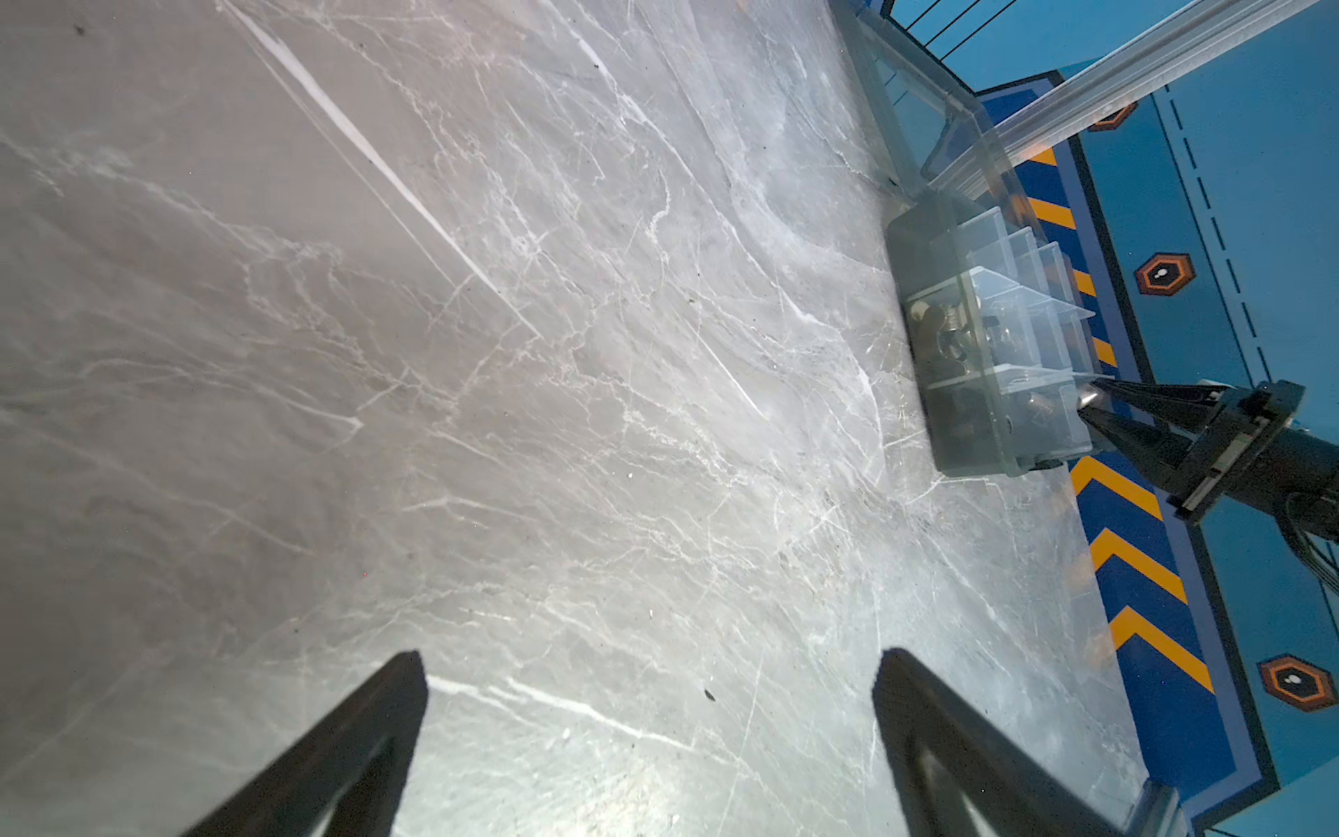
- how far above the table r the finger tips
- 82 millimeters
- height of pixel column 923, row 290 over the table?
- 20 millimeters
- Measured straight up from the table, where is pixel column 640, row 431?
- 0 millimeters
